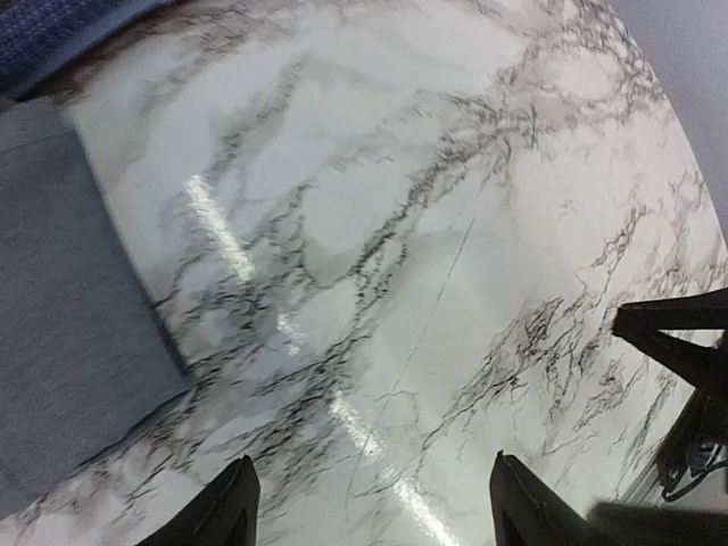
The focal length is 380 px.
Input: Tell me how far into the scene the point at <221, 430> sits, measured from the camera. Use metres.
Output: 0.179
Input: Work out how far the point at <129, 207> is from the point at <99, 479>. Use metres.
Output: 0.151
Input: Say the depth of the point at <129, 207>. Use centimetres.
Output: 16.9
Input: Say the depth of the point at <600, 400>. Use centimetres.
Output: 25.1
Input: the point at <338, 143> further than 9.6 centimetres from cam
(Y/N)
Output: Y.
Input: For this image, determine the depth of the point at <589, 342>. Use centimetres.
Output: 24.8
